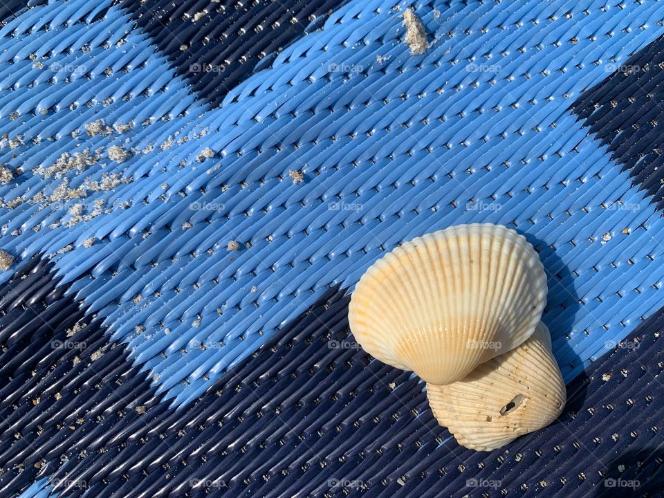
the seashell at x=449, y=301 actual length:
4.9 cm
